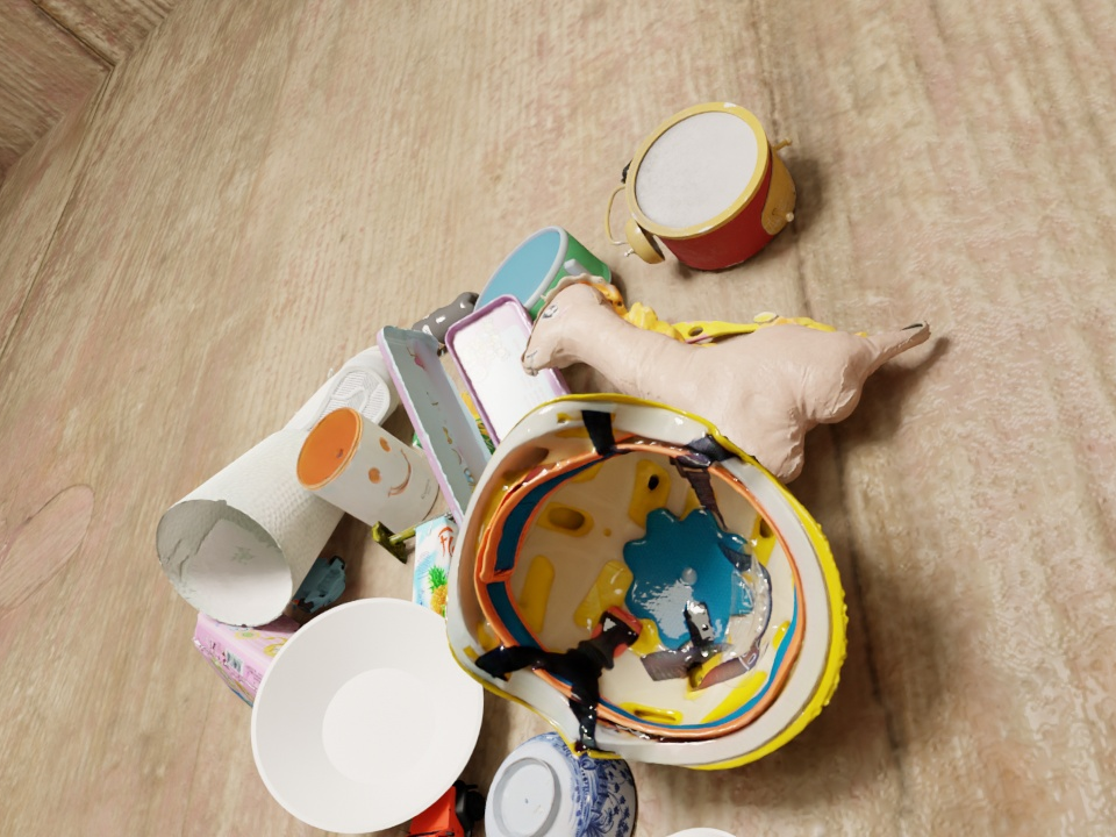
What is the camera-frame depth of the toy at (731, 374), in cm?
75.8
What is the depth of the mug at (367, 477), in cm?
97.0
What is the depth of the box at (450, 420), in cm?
82.8
